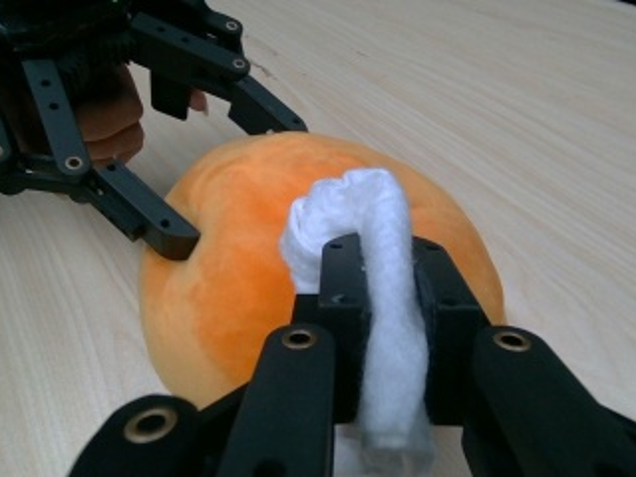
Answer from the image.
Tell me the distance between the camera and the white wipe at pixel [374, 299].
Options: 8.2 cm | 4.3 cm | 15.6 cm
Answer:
8.2 cm
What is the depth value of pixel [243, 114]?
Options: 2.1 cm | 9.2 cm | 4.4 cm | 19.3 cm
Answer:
19.3 cm
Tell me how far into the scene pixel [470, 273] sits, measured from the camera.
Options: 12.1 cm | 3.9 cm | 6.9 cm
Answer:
12.1 cm
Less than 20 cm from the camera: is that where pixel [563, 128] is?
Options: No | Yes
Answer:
No
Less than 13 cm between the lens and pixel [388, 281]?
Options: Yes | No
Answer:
Yes
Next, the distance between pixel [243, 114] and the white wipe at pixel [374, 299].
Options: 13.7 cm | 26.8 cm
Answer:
13.7 cm
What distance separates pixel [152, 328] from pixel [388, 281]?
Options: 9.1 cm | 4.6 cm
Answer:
9.1 cm
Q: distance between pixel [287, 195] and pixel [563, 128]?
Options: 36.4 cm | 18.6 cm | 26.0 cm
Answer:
26.0 cm
